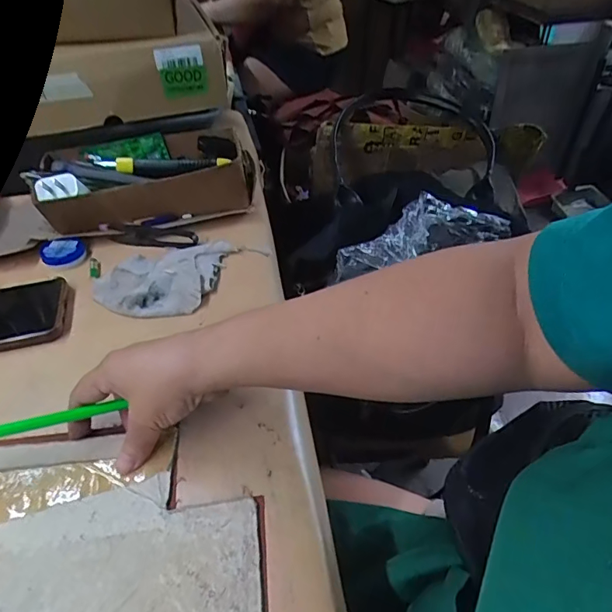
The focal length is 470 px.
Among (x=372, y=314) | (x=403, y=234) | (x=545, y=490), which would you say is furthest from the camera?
(x=403, y=234)

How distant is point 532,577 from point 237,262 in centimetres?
38.8

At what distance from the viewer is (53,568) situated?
276 millimetres

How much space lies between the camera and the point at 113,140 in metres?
0.534

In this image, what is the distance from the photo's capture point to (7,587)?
0.269 metres

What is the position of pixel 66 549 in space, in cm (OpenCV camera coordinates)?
(-14.3, 14.6, 28.3)

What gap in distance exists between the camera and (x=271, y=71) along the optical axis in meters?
1.439

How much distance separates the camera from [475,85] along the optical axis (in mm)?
2071

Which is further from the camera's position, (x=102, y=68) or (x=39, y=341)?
(x=102, y=68)

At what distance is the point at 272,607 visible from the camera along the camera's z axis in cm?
25.5

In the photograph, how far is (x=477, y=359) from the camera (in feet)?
0.818

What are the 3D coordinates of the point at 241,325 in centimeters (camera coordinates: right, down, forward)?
(-3.9, 1.1, 28.5)

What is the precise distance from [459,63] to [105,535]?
223.0 centimetres

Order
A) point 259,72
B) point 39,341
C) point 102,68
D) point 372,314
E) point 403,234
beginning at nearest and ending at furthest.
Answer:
point 372,314, point 39,341, point 102,68, point 403,234, point 259,72

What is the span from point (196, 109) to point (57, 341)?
300 millimetres

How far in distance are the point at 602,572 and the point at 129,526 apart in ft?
0.864

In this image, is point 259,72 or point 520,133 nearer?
point 520,133

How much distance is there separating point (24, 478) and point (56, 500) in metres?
0.030

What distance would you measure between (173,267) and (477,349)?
30.5cm

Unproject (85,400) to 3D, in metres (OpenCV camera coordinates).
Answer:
(-0.149, 0.064, 0.320)

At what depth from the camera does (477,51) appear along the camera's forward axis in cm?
191.1

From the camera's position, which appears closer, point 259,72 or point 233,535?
point 233,535

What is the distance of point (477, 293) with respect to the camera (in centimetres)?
25.6
